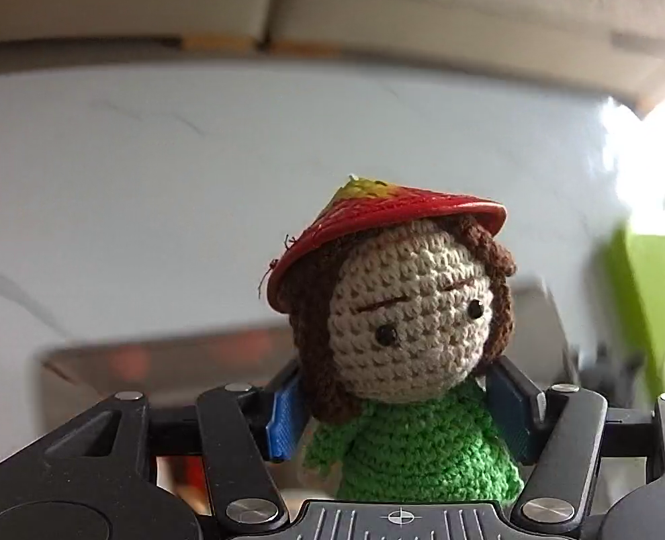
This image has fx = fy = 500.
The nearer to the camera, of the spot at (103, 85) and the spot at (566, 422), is the spot at (566, 422).
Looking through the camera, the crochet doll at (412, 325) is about 112 mm away.
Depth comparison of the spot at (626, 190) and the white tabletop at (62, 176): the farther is the spot at (626, 190).
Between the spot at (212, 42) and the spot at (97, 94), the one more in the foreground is the spot at (97, 94).
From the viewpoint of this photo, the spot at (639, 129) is 642 mm away.
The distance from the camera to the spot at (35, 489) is 62 mm.
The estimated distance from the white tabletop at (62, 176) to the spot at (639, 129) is 760 mm.
